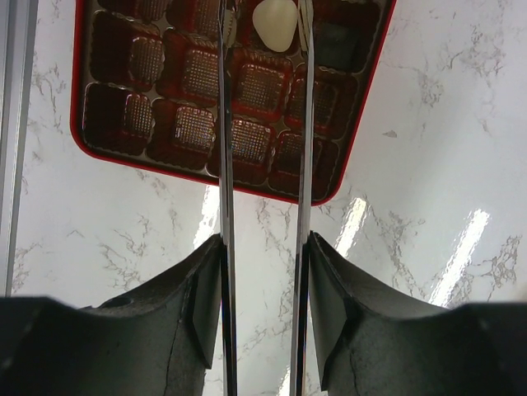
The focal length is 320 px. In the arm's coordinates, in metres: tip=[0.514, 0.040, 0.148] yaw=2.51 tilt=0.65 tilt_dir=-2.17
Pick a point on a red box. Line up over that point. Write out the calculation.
Red box: pixel (99, 157)
Where the gripper would land: (268, 202)
Offset right in the picture: about -0.112 m
Offset up in the picture: about 0.032 m
Picture right, in the arm's axes = (cos(yaw), sin(yaw)) = (cos(2.51), sin(2.51)) = (-0.807, 0.590)
Picture up, in the arm's axes = (-sin(yaw), cos(yaw)) = (-0.590, -0.807)
Move = offset right * picture right + offset up * picture up = -0.112 * (-0.807, 0.590) + 0.032 * (-0.590, -0.807) = (0.072, -0.092) m
New position = tip + move = (0.514, 0.040) + (0.072, -0.092) = (0.586, -0.052) m
Distance to move = sqrt(0.072^2 + (-0.092)^2) = 0.117 m
Lined up before moving (within 0.02 m)? 0.117 >= 0.02, so no
